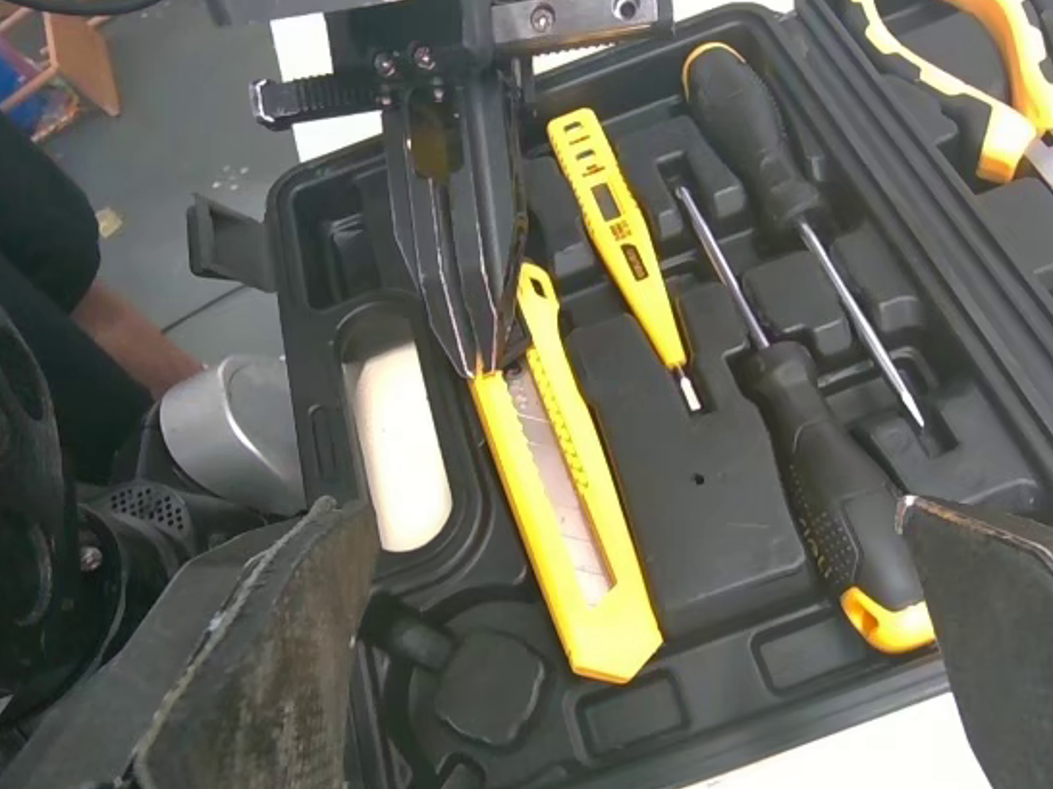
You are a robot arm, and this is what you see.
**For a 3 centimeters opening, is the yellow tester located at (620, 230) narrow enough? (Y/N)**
Y.

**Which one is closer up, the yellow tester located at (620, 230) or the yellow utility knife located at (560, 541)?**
The yellow utility knife.

